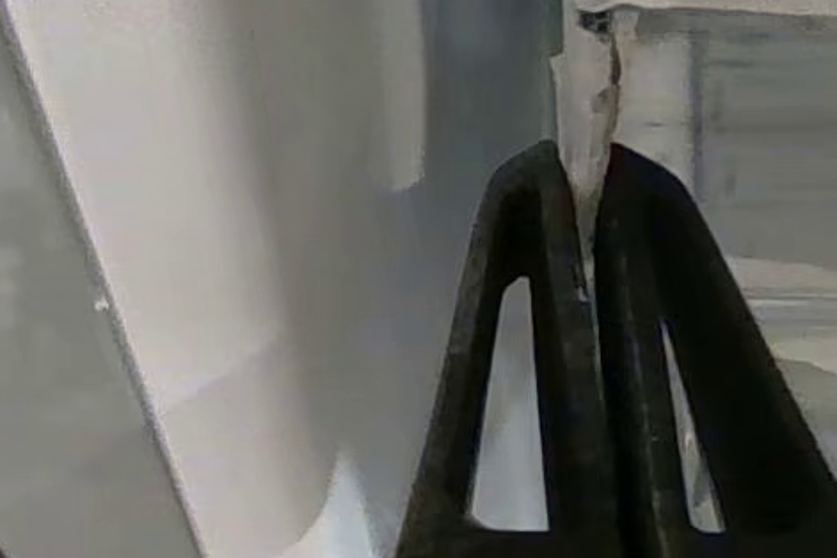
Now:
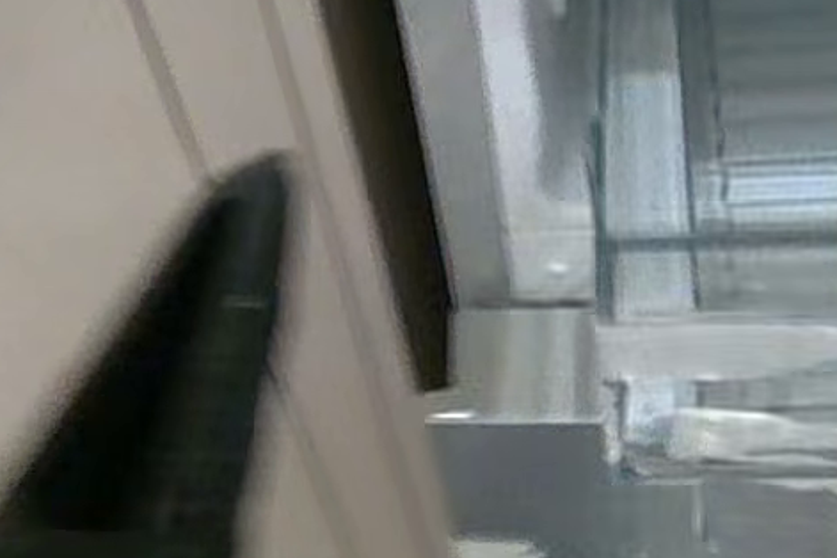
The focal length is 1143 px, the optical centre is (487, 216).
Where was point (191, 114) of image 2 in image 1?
out of view
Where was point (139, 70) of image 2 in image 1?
out of view
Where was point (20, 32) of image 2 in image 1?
out of view
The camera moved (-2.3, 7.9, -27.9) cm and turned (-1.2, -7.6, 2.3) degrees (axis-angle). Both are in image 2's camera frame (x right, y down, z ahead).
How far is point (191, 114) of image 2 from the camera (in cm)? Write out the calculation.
In image 1: out of view, so can't triangulate
Depth ~ 44.9 cm
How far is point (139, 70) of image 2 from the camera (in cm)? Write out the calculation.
In image 1: out of view, so can't triangulate
Depth ~ 43.4 cm
